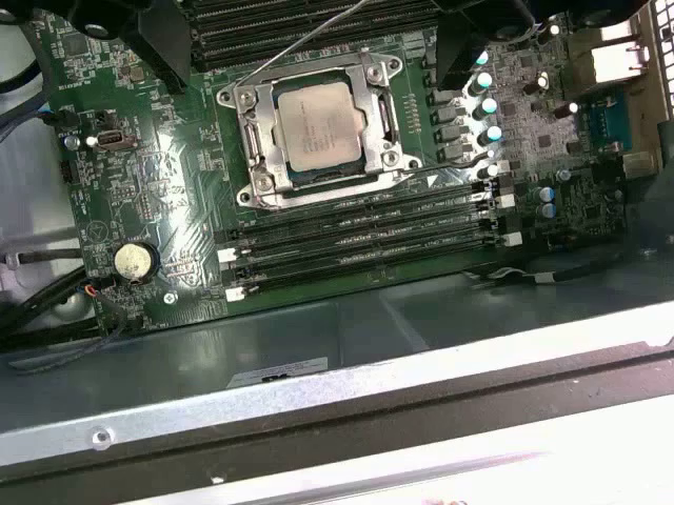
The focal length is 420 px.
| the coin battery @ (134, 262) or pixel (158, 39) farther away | coin battery @ (134, 262) |
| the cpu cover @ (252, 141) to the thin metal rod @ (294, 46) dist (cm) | 5.7 |
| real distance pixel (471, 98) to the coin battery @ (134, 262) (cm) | 20.6 |
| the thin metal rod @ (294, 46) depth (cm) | 22.6 |
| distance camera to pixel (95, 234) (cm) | 22.9 |
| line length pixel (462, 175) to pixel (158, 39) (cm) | 17.0 |
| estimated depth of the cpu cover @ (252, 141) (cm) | 22.4 |
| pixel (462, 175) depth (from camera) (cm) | 23.2 |
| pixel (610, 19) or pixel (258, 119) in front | pixel (610, 19) |
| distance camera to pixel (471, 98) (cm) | 23.0 |
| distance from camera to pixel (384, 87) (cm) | 22.7 |
